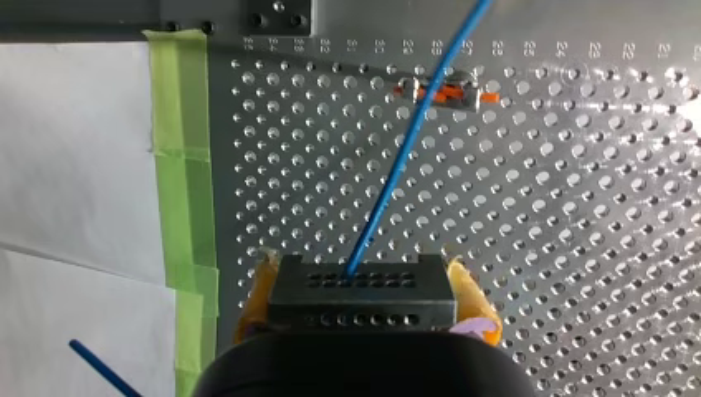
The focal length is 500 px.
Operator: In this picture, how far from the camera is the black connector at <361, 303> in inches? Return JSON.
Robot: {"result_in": 4.2}
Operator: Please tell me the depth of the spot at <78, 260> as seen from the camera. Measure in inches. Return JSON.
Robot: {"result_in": 18.3}
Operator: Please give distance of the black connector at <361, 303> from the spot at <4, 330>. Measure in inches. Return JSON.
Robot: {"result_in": 22.3}
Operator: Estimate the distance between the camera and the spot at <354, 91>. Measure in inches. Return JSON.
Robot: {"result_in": 14.2}
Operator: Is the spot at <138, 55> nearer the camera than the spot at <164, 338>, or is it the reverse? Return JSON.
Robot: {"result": "spot at <138, 55>"}
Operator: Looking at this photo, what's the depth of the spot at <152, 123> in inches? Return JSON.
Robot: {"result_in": 16.0}
